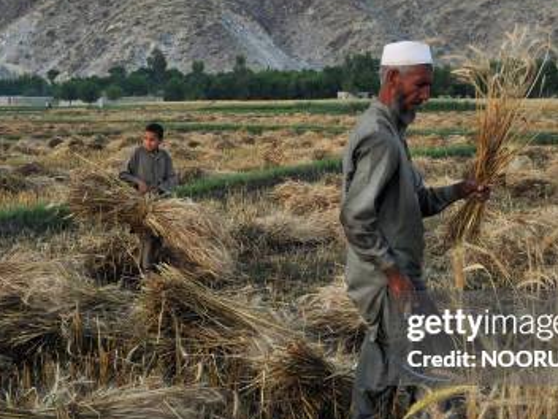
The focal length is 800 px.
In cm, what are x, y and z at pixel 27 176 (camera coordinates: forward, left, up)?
(1343, 415, 53)

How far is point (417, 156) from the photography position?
15.9 m

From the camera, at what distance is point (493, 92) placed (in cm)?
299

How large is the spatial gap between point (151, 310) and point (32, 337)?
63cm

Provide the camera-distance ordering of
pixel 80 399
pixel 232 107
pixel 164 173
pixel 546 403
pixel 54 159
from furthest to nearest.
pixel 232 107 → pixel 54 159 → pixel 164 173 → pixel 80 399 → pixel 546 403

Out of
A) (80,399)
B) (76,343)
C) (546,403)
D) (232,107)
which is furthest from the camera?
(232,107)

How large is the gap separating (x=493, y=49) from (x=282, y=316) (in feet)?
6.34

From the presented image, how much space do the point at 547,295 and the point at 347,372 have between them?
1.44 m

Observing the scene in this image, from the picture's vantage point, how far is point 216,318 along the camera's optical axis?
160 inches

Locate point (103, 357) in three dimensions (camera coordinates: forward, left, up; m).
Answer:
(3.75, 0.81, -0.69)

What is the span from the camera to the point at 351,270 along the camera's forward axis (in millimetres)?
2909

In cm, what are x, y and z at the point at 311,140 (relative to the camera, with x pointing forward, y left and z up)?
(2057, -83, 176)

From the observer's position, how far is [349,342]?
14.3ft

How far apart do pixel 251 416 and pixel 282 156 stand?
13693 mm

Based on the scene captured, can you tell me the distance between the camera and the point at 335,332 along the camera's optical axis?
4.40m

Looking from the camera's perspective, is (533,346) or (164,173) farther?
(164,173)

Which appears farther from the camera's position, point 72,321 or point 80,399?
point 72,321

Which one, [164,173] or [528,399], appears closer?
[528,399]

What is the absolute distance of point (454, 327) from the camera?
305cm

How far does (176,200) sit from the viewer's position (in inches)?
233

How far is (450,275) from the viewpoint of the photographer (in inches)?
231

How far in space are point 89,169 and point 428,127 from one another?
902 inches

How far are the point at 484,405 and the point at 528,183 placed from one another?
936cm
